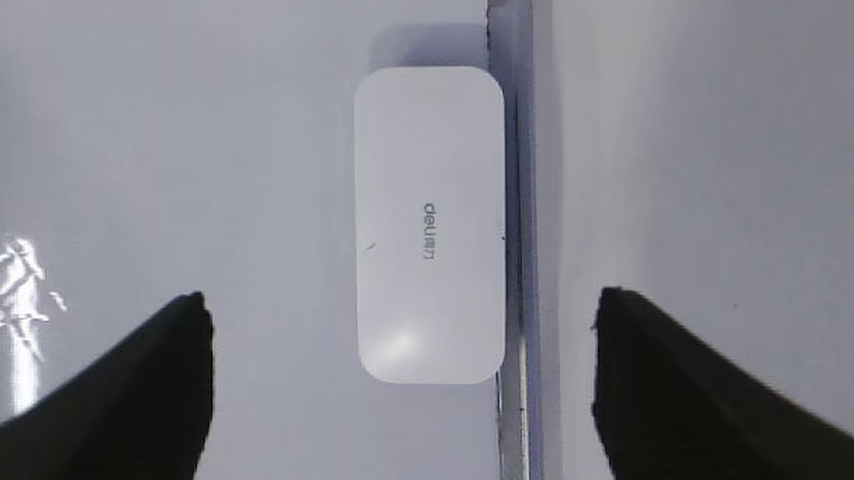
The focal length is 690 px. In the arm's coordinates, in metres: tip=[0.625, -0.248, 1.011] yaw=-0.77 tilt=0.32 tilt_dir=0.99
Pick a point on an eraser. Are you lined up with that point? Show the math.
Eraser: pixel (429, 225)
Spot straight below the gripper: (417, 214)
Gap right in the image: about 0.006 m
Gap up in the image: about -0.004 m
Image right, in the arm's axes = (cos(yaw), sin(yaw)) = (cos(-0.77), sin(-0.77)) = (0.718, -0.696)
Image up, in the arm's axes = (-sin(yaw), cos(yaw)) = (0.696, 0.718)
Move = gap right * image right + gap up * image up = 0.006 * (0.718, -0.696) + (-0.004) * (0.696, 0.718) = (0.002, -0.007) m
Target = tip + move = (0.625, -0.248) + (0.002, -0.007) = (0.627, -0.255) m
Length of the move = sqrt(0.002^2 + (-0.007)^2) = 0.007 m
Lined up (within 0.02 m)? 0.007 < 0.02, so yes
